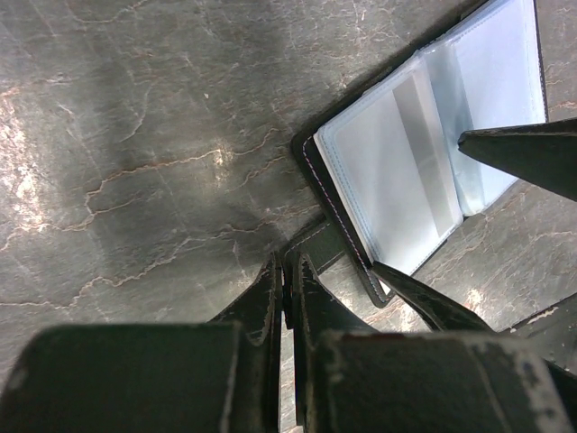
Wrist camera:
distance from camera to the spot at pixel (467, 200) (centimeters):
19.2
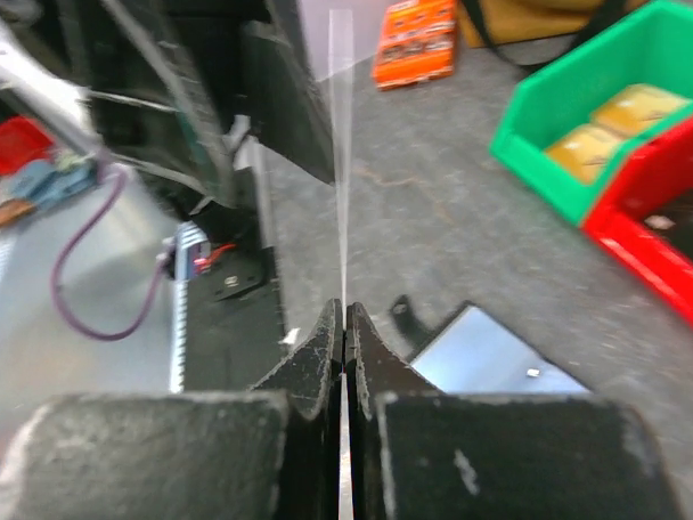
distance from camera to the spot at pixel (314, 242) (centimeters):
48.5
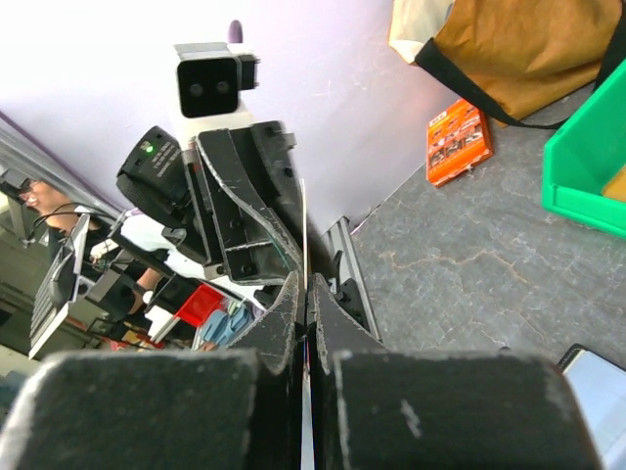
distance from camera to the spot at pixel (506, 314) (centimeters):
38.2
